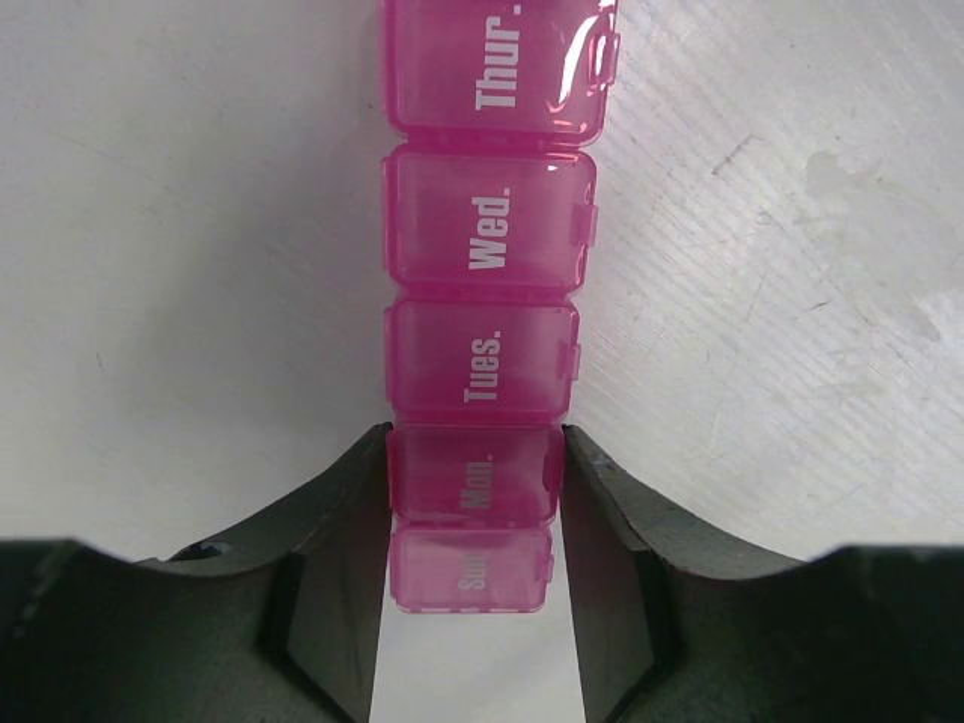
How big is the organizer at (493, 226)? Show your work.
Physical size ≈ 3.9 cm
Edge pixels: (387, 219), (594, 228)
Apparent size = √((594 − 387)² + (228 − 219)²) = 207 px
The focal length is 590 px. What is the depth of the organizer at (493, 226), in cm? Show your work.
Depth = focal length × physical size / apparent size = 590 × 3.9 / 207 = 11.1 cm
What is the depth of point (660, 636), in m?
0.061
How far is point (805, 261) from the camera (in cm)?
13.6
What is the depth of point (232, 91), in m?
0.121
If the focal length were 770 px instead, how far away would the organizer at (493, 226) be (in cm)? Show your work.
Depth = focal length × physical size / apparent size = 770 × 3.9 / 207 = 14.5 cm
